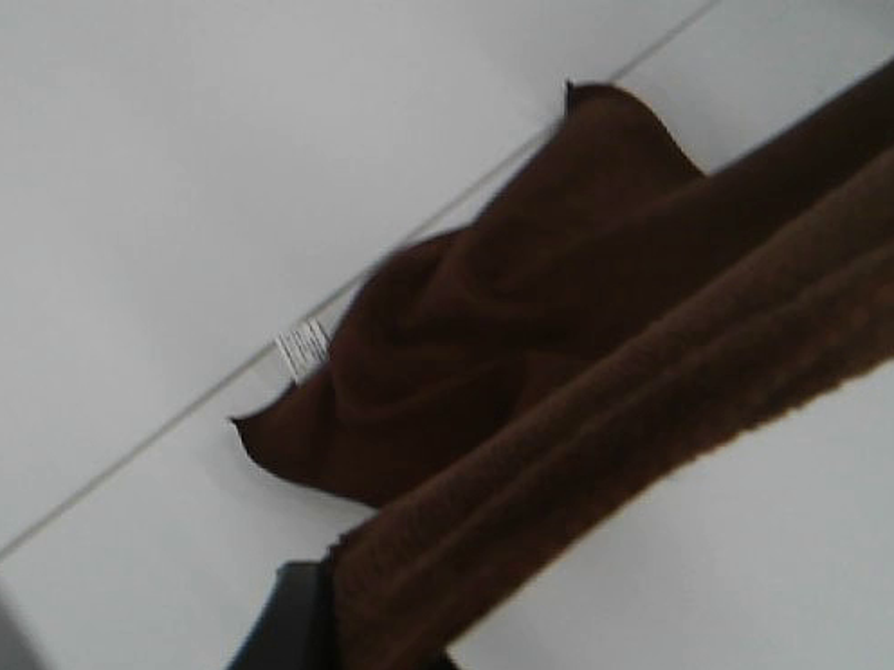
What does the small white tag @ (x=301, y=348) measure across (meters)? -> Around 0.029 m across.
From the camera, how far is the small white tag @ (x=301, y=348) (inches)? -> I'd estimate 19.9 in.
